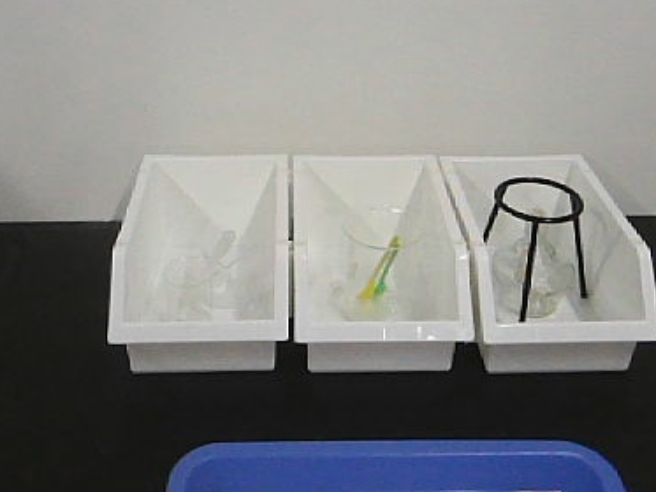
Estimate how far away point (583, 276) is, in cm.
88.0
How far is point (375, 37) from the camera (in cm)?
93.7
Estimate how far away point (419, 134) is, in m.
0.985
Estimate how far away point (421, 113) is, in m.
0.973
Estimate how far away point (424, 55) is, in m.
0.945
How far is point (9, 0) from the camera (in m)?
0.913
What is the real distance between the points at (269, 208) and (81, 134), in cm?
22.9
